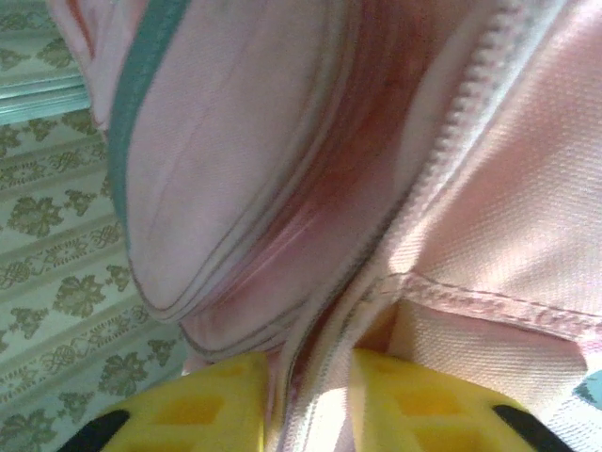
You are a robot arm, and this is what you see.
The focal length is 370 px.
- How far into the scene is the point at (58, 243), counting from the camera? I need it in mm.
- Somewhere near 573 millimetres.
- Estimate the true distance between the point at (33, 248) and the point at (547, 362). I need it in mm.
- I'd say 666 millimetres.
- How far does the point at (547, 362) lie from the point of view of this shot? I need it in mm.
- I'd estimate 78 millimetres.
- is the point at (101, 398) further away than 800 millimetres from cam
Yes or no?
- no
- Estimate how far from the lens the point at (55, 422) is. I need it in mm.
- 514 millimetres from the camera.
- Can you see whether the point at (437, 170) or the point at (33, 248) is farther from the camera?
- The point at (33, 248) sits farther back.
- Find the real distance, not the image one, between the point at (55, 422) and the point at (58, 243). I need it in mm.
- About 259 millimetres.
